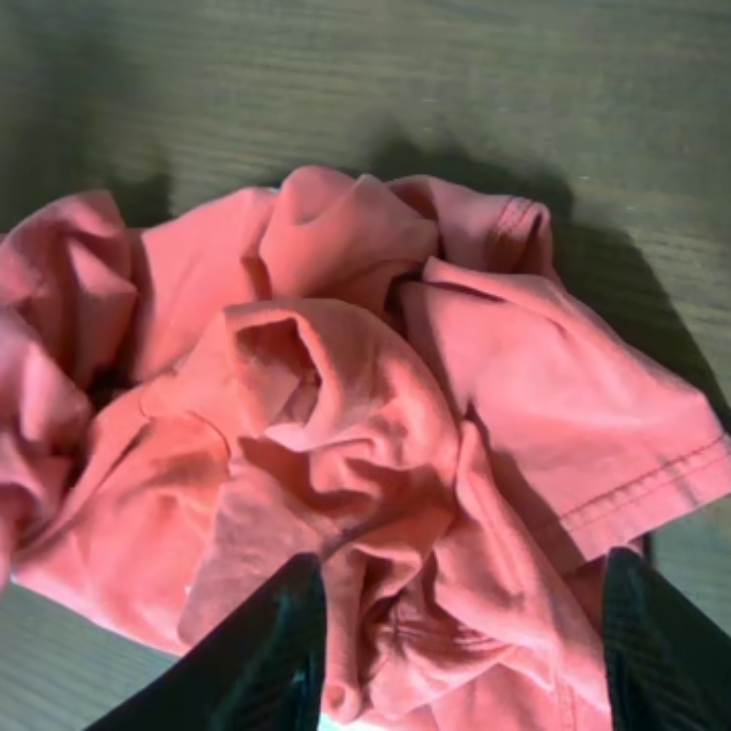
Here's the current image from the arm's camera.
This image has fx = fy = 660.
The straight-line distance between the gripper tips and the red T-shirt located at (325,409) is 4.8 inches.
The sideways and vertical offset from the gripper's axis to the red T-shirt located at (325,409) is 1.7 inches to the left and 1.1 inches down.
